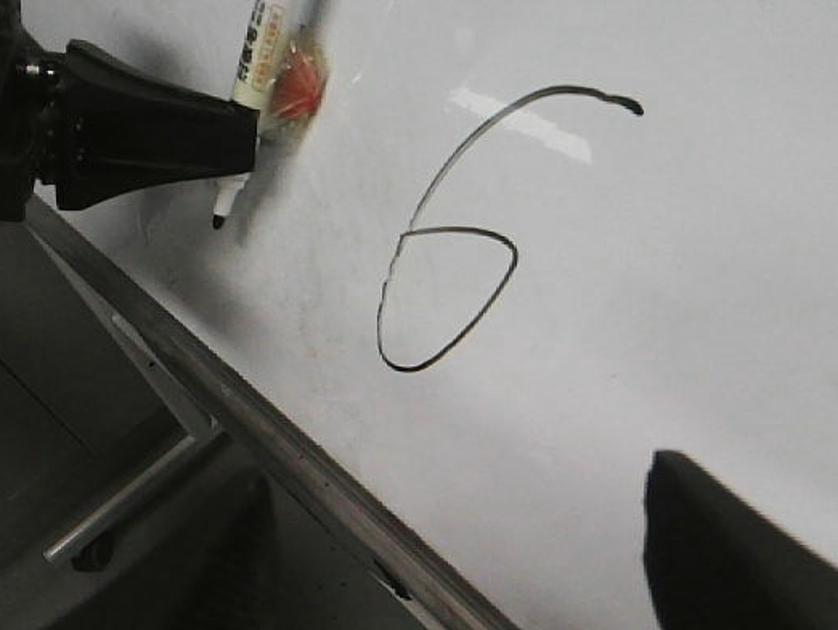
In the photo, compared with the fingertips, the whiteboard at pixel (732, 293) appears higher.
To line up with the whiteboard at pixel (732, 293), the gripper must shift right.
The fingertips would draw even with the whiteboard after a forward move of 10.9 cm.
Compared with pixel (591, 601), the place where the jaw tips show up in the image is higher.
